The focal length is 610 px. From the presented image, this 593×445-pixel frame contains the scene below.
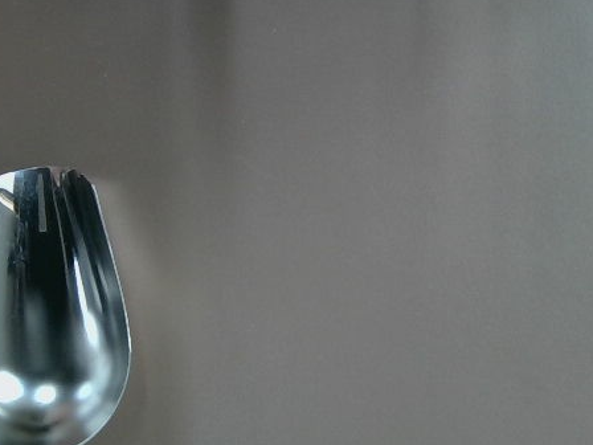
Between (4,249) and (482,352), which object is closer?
(4,249)

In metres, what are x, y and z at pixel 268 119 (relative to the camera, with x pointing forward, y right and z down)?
(0.338, -0.016, -0.057)

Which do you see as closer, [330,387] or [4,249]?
[4,249]

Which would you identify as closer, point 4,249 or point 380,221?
point 4,249

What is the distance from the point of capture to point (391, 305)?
1.148 feet

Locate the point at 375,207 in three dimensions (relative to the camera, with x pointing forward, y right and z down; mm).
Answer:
(346, 44, -9)

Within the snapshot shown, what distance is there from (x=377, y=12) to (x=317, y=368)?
0.202m

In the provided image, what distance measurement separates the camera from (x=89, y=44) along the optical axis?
328 mm

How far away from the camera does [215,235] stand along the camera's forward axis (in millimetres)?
340

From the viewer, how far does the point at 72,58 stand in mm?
328

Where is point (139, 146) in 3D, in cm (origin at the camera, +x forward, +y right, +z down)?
(33.4, -8.7, -4.2)

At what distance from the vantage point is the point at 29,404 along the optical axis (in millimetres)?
309

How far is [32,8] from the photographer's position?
0.325 meters

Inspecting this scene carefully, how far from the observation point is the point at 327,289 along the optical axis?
1.137ft

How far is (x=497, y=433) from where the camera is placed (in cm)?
35.9

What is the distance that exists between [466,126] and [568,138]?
0.058m

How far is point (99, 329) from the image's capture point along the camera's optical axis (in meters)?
0.313

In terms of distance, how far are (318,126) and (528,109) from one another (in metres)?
0.118

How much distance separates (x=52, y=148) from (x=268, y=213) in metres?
0.125

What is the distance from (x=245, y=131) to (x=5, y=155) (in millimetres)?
134

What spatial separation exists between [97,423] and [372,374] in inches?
5.94
